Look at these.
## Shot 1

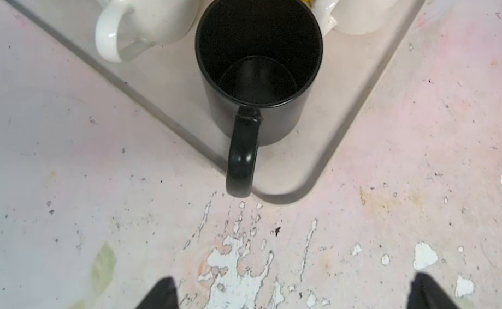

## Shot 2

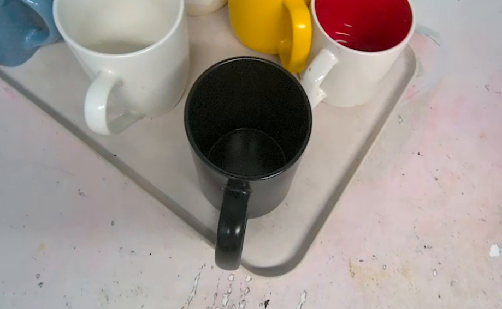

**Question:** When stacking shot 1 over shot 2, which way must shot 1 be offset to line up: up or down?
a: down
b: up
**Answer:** a

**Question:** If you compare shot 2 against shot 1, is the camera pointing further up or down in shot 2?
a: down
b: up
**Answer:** b

